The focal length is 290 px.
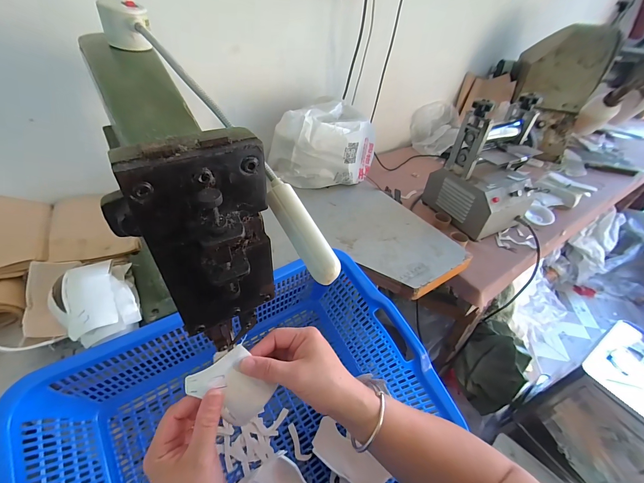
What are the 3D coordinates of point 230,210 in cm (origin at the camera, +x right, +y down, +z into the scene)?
(-5.7, -1.9, 17.9)

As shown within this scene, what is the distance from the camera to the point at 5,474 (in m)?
0.32

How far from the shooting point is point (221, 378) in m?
0.28

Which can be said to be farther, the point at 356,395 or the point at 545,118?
the point at 545,118

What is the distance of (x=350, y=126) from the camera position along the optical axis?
692 mm

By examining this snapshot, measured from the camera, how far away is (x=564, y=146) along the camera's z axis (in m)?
1.06

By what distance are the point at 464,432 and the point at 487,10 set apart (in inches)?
54.10

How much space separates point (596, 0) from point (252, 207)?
1837 mm

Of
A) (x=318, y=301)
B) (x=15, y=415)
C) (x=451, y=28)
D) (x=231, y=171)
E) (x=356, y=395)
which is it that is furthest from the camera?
(x=451, y=28)

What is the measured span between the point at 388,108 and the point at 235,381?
3.416 ft

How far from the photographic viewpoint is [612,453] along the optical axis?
700 mm

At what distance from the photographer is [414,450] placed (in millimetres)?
289

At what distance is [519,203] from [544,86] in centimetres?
61.2

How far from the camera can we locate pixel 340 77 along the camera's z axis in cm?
82.4

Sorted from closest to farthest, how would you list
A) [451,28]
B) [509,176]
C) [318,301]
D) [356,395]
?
[356,395] < [318,301] < [509,176] < [451,28]

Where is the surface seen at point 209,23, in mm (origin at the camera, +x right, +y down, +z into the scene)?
(-232, -447, 592)

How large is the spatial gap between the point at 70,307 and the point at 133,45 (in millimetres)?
336

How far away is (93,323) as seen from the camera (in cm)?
38.9

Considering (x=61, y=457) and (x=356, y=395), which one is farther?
(x=61, y=457)

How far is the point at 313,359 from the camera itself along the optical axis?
286mm

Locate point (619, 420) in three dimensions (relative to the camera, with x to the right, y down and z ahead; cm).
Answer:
(58.0, 35.0, 56.3)

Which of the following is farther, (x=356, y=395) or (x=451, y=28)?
(x=451, y=28)

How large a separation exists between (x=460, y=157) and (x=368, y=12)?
15.96 inches
